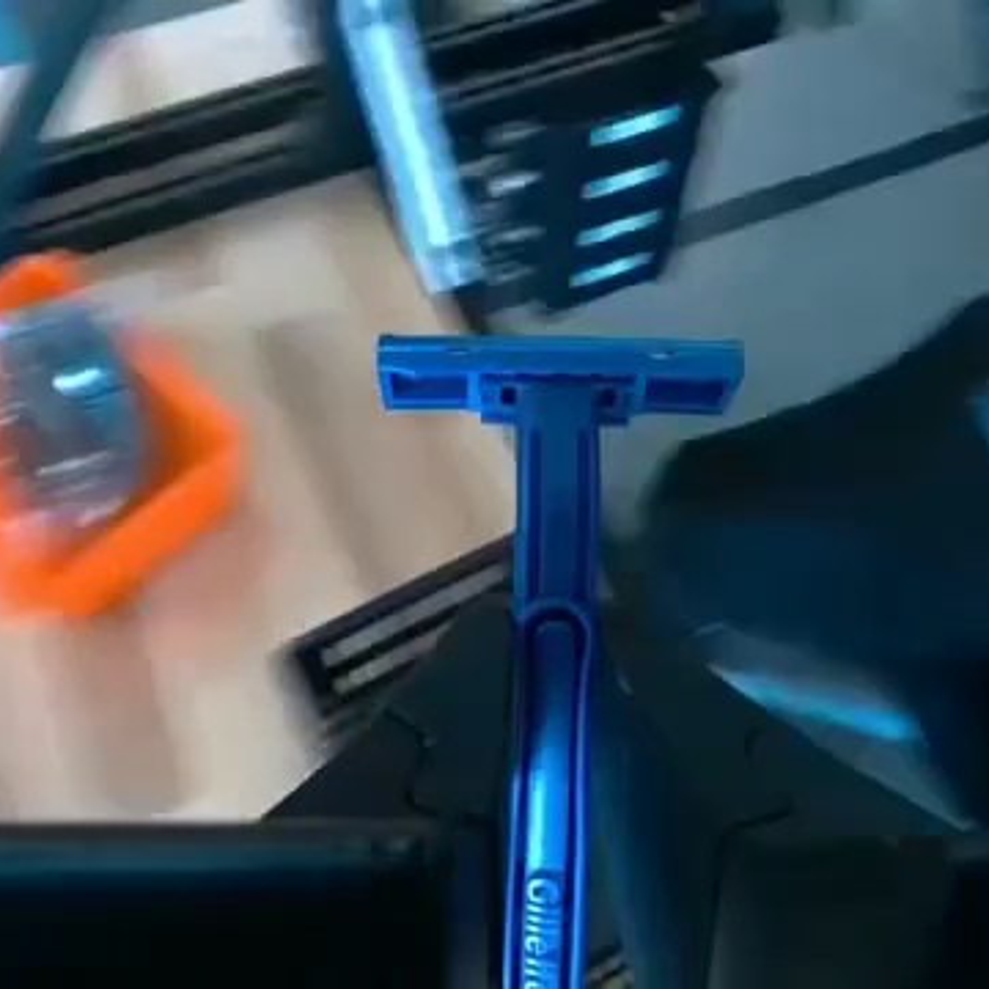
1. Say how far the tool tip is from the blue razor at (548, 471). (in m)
0.025 m
